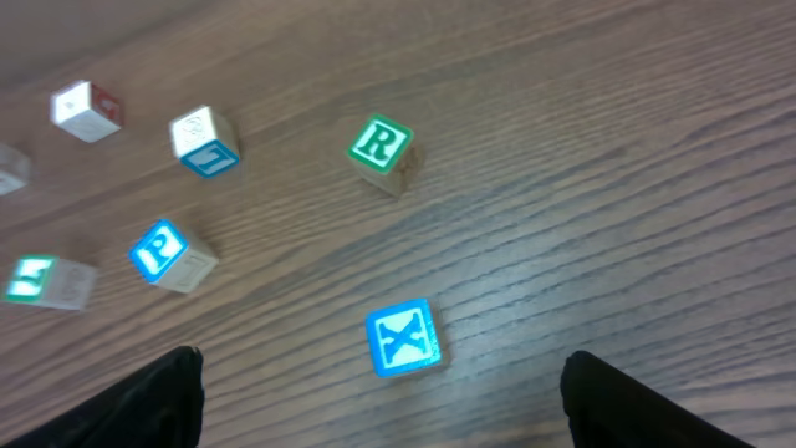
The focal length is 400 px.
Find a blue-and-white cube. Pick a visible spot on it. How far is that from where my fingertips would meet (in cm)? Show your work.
Where the fingertips would meet: pixel (393, 370), depth ≈ 9.5 cm
Blue-and-white cube: pixel (399, 325), depth ≈ 18.5 cm
Ahead = object depth − fingertip depth = 18.5 − 9.5 = 9.0 cm
Right of the fingertips ≈ 0.3 cm
Down from the fingertips ≈ 1.2 cm
Distance = √(ahead² + right² + down²) = √(9.0² + 0.3² + 1.2²) = 9.1 cm
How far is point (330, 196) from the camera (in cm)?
25.4
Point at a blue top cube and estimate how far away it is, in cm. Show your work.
Location: (162, 247)
Opposite edges: (139, 269), (177, 231)
Size in the image = √((177 − 139)² + (269 − 231)²) = 54 px
True size ≈ 3.0 cm
Distance = focal length × true size ÷ size in the image = 400 × 3.0 ÷ 54 = 22.2 cm
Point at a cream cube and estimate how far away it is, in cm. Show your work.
Location: (87, 111)
Opposite edges: (72, 134), (100, 89)
Size in the image = √((100 − 72)² + (134 − 89)²) = 53 px
True size ≈ 4.0 cm
Distance = focal length × true size ÷ size in the image = 400 × 4.0 ÷ 53 = 30.2 cm
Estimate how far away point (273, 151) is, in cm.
27.8
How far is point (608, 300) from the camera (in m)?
0.19
